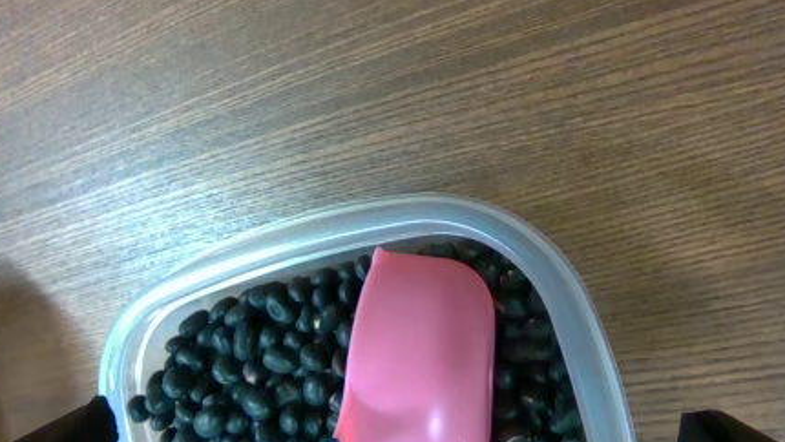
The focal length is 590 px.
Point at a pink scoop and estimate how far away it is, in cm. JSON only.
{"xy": [413, 433], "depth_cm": 15.6}
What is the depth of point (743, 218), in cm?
19.5
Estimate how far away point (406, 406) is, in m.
0.156
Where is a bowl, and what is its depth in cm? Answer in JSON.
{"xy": [298, 245], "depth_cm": 17.0}
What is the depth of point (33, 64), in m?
0.303
